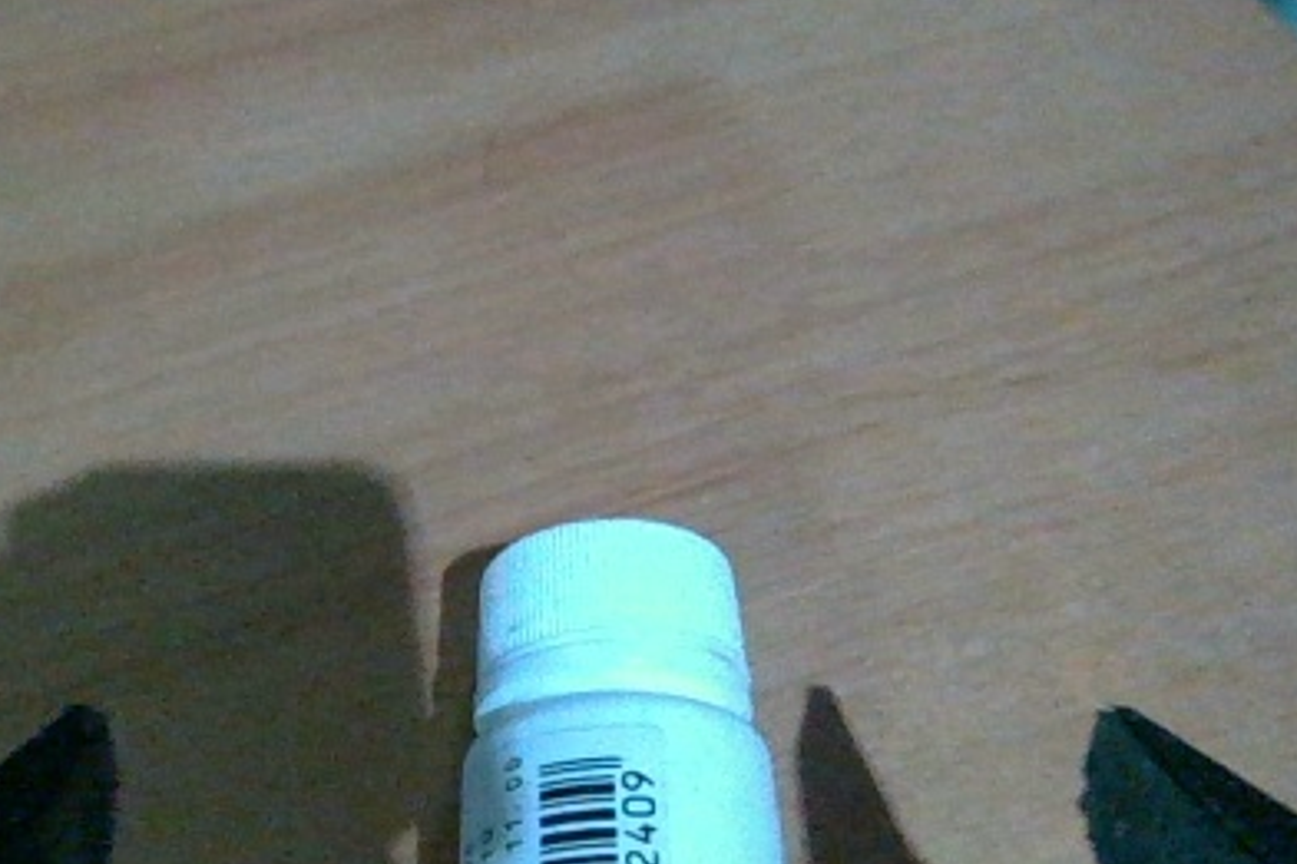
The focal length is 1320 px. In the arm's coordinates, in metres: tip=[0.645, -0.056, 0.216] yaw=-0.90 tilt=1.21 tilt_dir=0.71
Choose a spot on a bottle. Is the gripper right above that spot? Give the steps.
Bottle: at (623, 862)
Going straight down, the gripper lands at: (591, 837)
Offset right in the image ≈ 0.002 m
Offset up in the image ≈ -0.003 m
Image right, in the arm's axes = (cos(yaw), sin(yaw)) = (cos(-0.90), sin(-0.90)) = (0.622, -0.783)
Image up, in the arm's axes = (-sin(yaw), cos(yaw)) = (0.783, 0.622)
Move = offset right × image right + offset up × image up = 0.002 × (0.622, -0.783) + (-0.003) × (0.783, 0.622) = (-0.001, -0.003) m
New position = tip + move = (0.645, -0.056) + (-0.001, -0.003) = (0.644, -0.059) m
Distance to move = √((-0.001)² + (-0.003)²) = 0.003 m
Lined up (within 0.02 m)? 0.003 < 0.02, so yes
